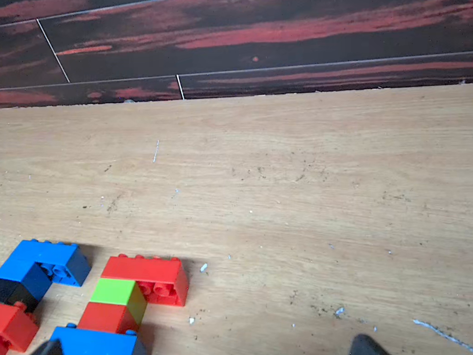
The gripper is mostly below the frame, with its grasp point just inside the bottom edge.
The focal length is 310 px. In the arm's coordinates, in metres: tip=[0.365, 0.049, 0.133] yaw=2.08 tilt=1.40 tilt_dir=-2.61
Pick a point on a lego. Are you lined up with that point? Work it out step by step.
Lego: pixel (107, 315)
Going straight down, the gripper lands: below the image
Gap right in the image ≈ -0.081 m
Gap up in the image ≈ 0.074 m
Image right, in the arm's axes = (cos(yaw), sin(yaw)) = (cos(2.08), sin(2.08)) = (-0.487, 0.873)
Image up, in the arm's axes = (-sin(yaw), cos(yaw)) = (-0.873, -0.487)
Move = gap right · image right + gap up · image up = -0.081 · (-0.487, 0.873) + 0.074 · (-0.873, -0.487) = (-0.025, -0.107) m
Goal = tip + move = (0.365, 0.049) + (-0.025, -0.107) = (0.340, -0.058) m
Distance to move = √((-0.025)² + (-0.107)²) = 0.110 m
Lined up (within 0.02 m)? 0.110 ≥ 0.02, so no
